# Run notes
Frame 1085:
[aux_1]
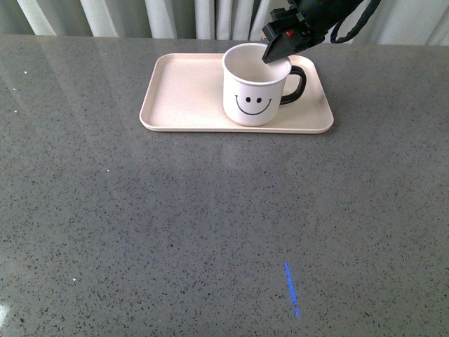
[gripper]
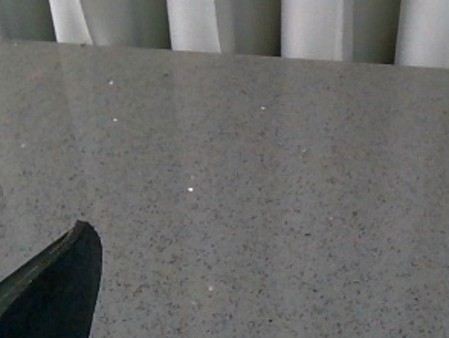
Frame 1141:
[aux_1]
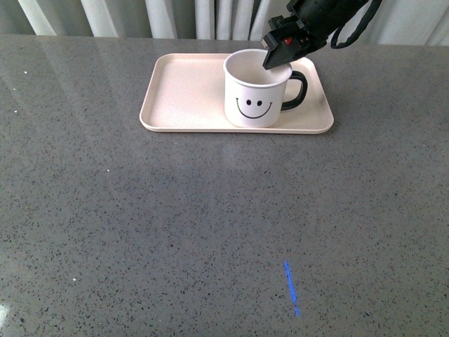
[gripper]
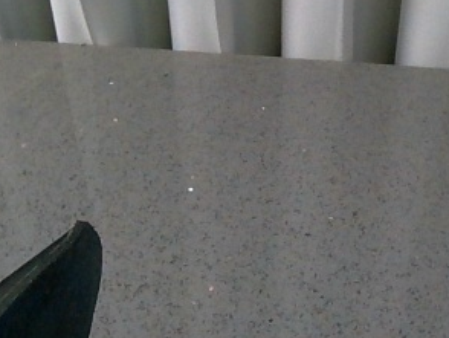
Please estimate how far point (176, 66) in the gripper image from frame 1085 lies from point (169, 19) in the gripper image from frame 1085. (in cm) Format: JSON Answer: {"estimate_cm": 8.6}
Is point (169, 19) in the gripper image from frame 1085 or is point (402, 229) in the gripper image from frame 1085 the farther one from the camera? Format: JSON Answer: {"estimate": "point (169, 19) in the gripper image from frame 1085"}
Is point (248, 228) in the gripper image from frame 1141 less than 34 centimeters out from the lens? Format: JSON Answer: {"estimate": false}
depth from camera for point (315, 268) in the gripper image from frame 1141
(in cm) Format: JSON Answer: {"estimate_cm": 42.0}
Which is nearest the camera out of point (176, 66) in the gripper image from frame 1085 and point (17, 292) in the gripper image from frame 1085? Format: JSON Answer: {"estimate": "point (17, 292) in the gripper image from frame 1085"}
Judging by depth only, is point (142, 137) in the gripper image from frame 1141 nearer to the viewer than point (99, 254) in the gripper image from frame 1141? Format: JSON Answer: {"estimate": false}
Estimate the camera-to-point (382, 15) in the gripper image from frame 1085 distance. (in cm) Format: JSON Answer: {"estimate_cm": 66.1}
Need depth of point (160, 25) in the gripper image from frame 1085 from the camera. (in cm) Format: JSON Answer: {"estimate_cm": 73.6}
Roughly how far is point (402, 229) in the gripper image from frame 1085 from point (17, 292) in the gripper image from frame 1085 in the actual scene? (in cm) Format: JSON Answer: {"estimate_cm": 39.7}
